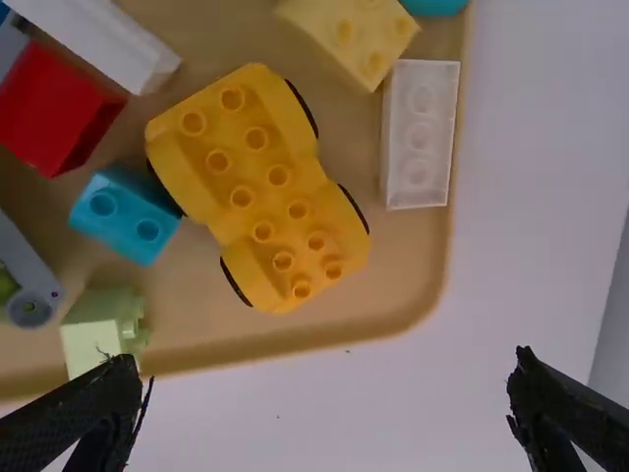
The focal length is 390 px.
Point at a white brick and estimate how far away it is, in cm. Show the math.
Location: (420, 134)
Edges: (411, 208), (424, 60)
Size in pixels = sqrt((424 - 411)^2 + (208 - 60)^2) = 149 px
True size: about 6.5 cm
Depth = focal length * true size / size in pixels = 390 * 6.5 / 149 = 17.0 cm
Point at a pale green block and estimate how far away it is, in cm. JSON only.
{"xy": [103, 327], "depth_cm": 14.1}
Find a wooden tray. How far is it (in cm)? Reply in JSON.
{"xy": [398, 280], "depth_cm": 20.5}
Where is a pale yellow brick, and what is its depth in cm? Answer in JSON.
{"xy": [353, 37], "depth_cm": 14.4}
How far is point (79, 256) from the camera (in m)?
0.161
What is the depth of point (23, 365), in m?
0.168
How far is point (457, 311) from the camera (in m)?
0.227
